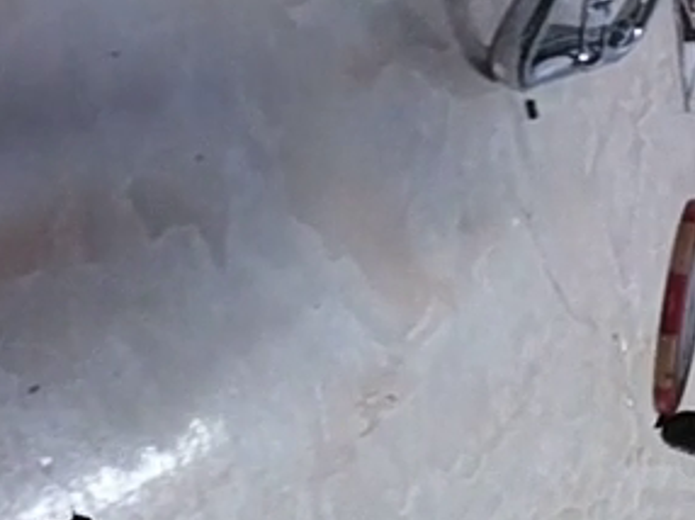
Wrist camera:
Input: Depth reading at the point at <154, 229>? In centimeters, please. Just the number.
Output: 14.4
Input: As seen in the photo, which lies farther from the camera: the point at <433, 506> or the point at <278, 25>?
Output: point at <433, 506>
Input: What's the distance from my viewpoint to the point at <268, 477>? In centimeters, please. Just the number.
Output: 16.6
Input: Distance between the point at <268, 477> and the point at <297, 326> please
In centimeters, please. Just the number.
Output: 3.1
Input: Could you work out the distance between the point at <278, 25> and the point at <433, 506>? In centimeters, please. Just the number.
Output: 12.2
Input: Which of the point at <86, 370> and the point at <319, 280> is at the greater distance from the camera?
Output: point at <319, 280>
